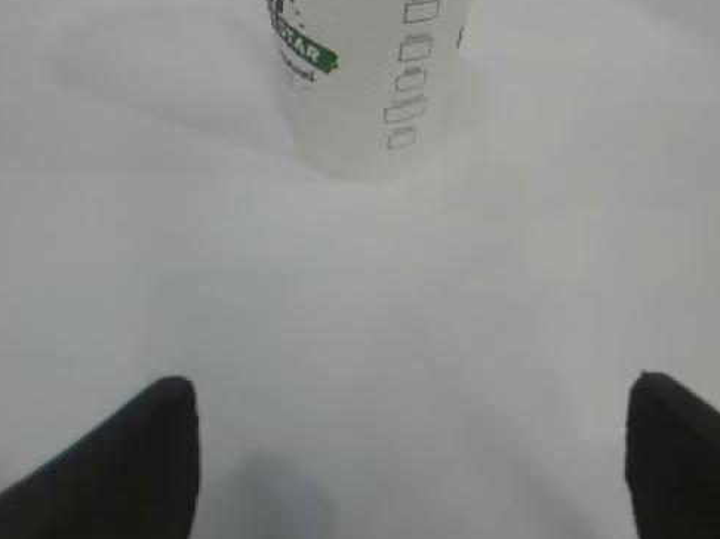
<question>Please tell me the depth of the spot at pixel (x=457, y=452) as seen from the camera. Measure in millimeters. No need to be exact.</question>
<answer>roughly 203 mm</answer>
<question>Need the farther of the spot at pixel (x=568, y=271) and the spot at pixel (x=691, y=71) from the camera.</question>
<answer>the spot at pixel (x=691, y=71)</answer>
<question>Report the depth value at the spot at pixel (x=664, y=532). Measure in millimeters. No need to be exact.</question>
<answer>roughly 100 mm</answer>
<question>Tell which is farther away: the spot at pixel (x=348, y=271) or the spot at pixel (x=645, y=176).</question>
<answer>the spot at pixel (x=645, y=176)</answer>
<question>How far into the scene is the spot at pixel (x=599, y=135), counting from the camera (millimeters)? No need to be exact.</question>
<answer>roughly 307 mm</answer>
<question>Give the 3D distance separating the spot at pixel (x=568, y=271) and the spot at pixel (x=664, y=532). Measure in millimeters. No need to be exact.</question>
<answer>roughly 158 mm</answer>
